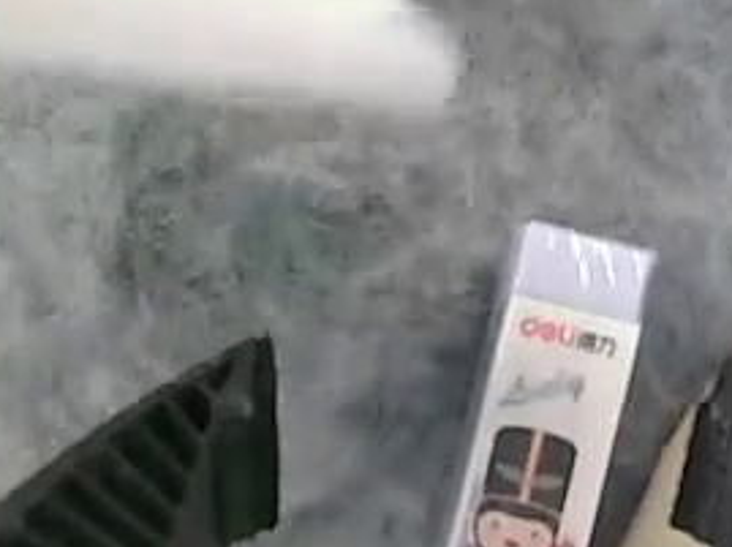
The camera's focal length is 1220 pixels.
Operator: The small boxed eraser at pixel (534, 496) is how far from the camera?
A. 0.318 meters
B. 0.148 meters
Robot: B
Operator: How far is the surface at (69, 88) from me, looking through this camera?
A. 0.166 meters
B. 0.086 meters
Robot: A
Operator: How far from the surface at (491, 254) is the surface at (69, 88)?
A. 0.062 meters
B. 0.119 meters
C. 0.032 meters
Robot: A
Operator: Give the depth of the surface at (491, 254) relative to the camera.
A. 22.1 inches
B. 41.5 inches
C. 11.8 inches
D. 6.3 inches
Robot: D
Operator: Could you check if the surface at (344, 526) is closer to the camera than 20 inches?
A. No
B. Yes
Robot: B
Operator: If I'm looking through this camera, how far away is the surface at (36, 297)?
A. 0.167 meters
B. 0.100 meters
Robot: A
